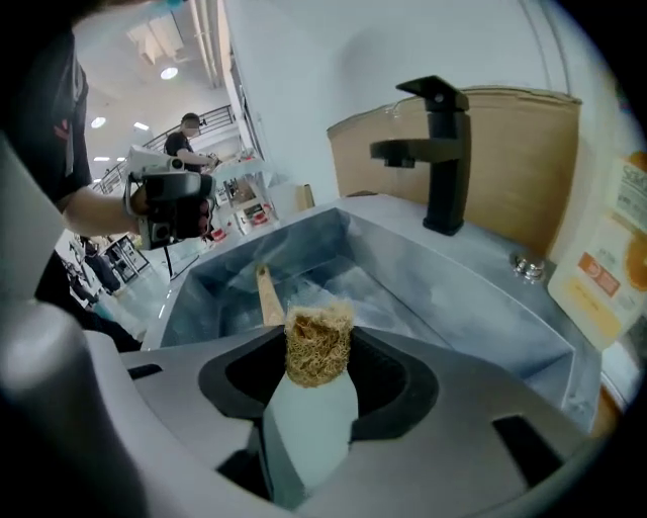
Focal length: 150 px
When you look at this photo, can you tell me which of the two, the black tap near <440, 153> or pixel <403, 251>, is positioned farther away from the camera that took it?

pixel <403, 251>

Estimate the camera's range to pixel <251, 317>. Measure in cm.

27.6

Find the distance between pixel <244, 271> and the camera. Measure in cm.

30.1

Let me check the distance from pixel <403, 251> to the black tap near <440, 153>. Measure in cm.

13.3

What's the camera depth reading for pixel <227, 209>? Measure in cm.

109.2

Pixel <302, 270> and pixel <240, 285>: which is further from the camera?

pixel <302, 270>

